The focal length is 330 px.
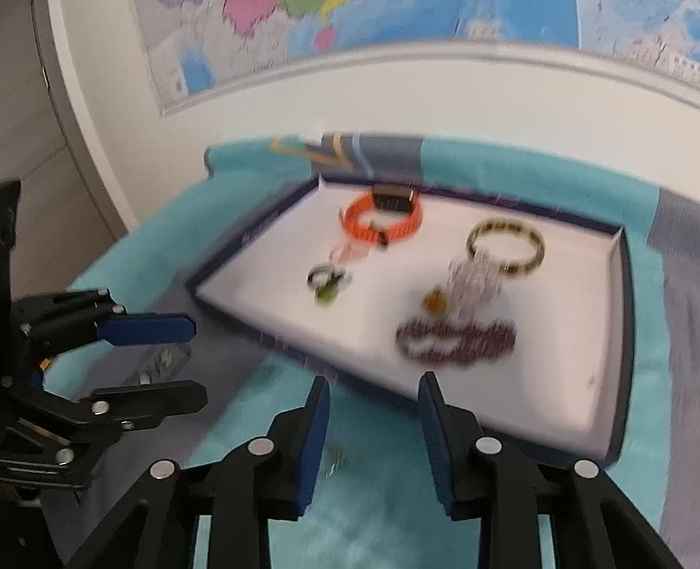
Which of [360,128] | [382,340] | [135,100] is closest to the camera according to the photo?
[382,340]

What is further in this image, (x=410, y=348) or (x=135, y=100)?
(x=135, y=100)

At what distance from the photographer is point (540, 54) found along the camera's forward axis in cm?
20.8

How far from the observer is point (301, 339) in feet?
0.704

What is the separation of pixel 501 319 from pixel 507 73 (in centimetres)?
23.5

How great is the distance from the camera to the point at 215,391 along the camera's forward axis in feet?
0.652

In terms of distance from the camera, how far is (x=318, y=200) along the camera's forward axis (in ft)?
1.124

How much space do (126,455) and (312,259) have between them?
215 mm

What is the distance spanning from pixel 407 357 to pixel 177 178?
81.5 centimetres

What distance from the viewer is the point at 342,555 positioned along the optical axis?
113 millimetres

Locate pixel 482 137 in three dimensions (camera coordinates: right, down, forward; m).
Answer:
(0.135, -0.156, 0.301)

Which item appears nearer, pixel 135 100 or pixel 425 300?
pixel 425 300

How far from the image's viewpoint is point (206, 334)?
0.789 feet

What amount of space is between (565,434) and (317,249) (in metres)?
0.233

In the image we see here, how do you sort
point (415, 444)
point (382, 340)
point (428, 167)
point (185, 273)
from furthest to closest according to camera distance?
1. point (428, 167)
2. point (185, 273)
3. point (382, 340)
4. point (415, 444)

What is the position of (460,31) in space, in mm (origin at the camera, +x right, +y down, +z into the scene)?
(100, -247, 237)

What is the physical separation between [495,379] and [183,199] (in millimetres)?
521

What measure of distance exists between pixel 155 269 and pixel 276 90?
294 mm

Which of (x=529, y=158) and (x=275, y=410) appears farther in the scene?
(x=529, y=158)

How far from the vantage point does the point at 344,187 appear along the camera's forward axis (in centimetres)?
33.1

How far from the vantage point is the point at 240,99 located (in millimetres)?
458

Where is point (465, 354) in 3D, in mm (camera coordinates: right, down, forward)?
(65, 39, 177)

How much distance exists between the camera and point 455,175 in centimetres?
32.5
